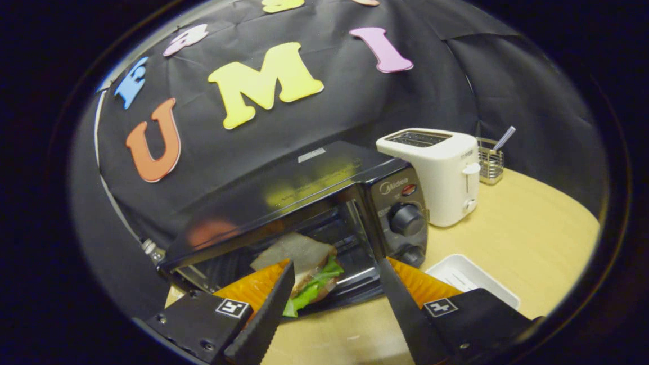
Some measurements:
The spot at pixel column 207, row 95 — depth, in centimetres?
That's 48.1 cm.

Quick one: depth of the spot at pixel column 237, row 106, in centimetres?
About 52.0 cm.

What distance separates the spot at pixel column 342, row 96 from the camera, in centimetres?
About 54.7 cm.

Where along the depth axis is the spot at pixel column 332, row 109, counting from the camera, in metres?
Maybe 0.560 m.

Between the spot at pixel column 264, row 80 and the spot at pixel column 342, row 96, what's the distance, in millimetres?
Around 286 mm.

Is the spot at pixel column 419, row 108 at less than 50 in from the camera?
Yes

